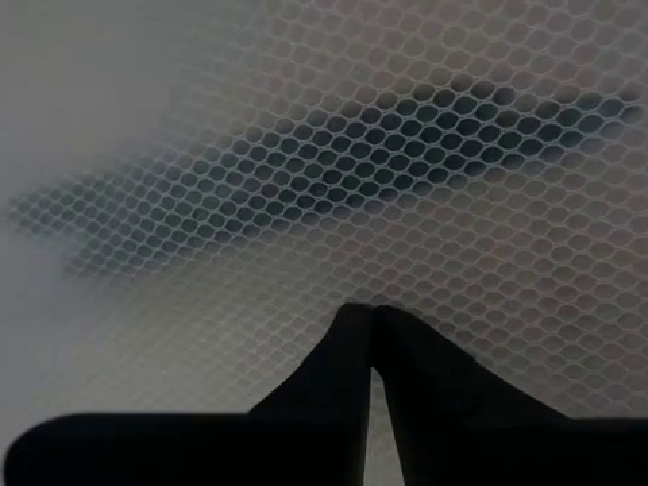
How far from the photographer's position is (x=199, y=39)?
0.114m

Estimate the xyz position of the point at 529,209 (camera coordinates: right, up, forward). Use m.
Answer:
(0.047, 0.008, 0.099)

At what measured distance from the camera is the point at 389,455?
114mm

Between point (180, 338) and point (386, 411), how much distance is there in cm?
6.4

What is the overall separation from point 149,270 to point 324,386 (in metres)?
0.087

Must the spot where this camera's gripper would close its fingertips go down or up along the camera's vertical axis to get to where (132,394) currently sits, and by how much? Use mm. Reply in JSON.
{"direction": "down", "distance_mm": 29}

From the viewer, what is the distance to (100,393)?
0.141m

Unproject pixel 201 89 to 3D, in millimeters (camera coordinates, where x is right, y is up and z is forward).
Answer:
(-32, 40, 116)

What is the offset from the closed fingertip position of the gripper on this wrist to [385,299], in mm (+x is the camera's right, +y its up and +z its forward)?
(3, 5, 3)

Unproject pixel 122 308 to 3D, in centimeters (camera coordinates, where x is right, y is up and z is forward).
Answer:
(-6.2, -2.0, 13.6)

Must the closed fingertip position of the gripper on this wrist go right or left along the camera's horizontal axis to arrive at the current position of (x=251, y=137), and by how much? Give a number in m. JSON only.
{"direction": "left", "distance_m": 0.032}

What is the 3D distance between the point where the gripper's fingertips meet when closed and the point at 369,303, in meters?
0.006

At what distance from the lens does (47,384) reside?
14.6 cm

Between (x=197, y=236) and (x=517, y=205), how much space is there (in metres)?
0.085

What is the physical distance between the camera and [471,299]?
10.6 cm

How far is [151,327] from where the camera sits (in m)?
0.134

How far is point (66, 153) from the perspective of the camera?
13.5 centimetres

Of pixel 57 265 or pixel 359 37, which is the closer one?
pixel 359 37

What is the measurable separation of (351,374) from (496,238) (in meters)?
0.055

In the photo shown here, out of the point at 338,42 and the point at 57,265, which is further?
the point at 57,265

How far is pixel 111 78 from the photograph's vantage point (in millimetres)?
123

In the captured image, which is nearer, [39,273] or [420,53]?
[420,53]

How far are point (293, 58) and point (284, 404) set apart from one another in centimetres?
8.3

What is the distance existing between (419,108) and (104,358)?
12.0 cm

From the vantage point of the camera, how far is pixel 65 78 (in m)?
0.127
